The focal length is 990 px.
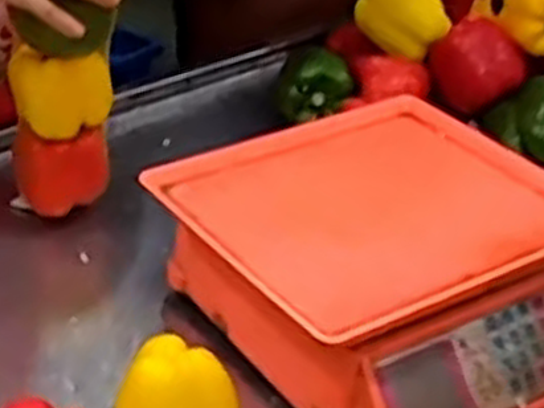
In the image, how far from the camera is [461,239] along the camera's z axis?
2.572 ft

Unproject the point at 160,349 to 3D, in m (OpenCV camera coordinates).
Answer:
(-0.074, 0.097, 0.657)

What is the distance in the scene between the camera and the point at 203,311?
0.82m

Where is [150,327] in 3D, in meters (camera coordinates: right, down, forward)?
(-0.102, 0.104, 0.825)

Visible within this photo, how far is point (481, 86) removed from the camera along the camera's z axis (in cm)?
105.9

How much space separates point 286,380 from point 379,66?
44.5 centimetres

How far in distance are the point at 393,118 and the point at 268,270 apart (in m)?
0.26

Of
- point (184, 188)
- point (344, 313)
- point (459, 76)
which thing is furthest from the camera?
point (459, 76)

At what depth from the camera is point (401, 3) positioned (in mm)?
1089

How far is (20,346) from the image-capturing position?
813 mm

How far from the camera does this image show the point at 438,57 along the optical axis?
1.08 m

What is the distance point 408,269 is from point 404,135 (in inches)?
6.85

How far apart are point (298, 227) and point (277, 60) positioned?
0.50 meters

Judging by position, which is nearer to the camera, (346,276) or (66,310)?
(346,276)

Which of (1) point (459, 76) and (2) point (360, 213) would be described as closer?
(2) point (360, 213)

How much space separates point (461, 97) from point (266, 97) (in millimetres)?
240

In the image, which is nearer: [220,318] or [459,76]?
[220,318]

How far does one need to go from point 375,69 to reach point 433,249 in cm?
36.4

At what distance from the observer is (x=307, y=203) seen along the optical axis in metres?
0.78

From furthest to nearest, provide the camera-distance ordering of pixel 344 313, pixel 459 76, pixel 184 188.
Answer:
pixel 459 76 → pixel 184 188 → pixel 344 313

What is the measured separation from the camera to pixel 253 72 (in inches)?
47.55

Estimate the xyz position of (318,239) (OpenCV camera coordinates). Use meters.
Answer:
(0.034, 0.027, 0.757)

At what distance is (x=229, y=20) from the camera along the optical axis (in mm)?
1355
